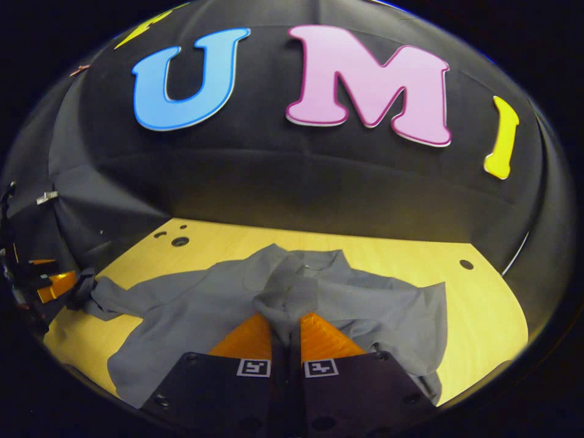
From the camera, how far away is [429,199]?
0.416 metres

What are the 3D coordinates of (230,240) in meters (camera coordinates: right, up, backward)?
(-0.154, -0.062, -0.482)

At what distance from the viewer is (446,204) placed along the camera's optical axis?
416 mm

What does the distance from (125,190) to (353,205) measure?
0.666 metres

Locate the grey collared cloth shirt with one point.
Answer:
[199, 310]

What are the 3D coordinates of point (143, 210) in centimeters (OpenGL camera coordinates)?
(-45.9, 3.6, -48.8)

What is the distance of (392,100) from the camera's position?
0.276m

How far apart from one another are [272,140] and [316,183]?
5.60 inches

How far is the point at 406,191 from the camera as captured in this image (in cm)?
41.3

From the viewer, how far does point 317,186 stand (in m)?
0.434

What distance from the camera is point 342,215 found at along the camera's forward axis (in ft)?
1.588

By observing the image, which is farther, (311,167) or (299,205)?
(299,205)

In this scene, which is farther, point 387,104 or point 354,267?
point 354,267

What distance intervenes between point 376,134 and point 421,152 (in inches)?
4.66

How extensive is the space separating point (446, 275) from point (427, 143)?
1.163 feet

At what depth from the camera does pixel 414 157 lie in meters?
0.351

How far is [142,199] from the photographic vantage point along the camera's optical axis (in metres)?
0.479
